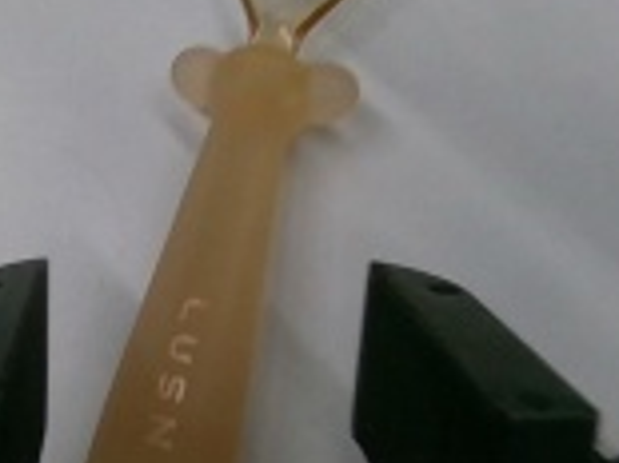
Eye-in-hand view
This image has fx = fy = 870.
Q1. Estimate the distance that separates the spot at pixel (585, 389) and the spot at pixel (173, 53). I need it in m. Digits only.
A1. 0.077

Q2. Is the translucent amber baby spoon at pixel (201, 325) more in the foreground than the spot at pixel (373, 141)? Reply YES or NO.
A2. YES

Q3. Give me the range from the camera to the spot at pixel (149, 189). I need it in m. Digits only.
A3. 0.129

